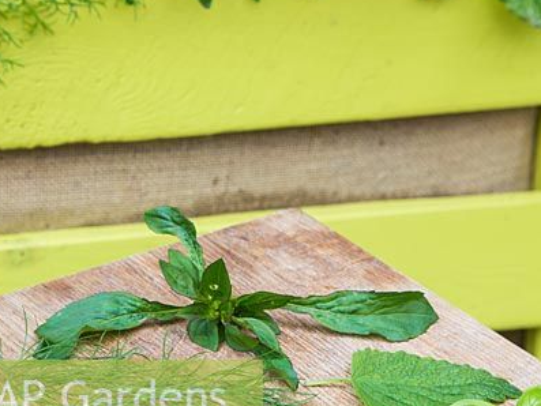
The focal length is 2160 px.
**Question:** How much distance separates the camera from the herb leaf cutting near [228, 308]?
[A] 77 centimeters
[B] 115 centimeters
**Answer:** A

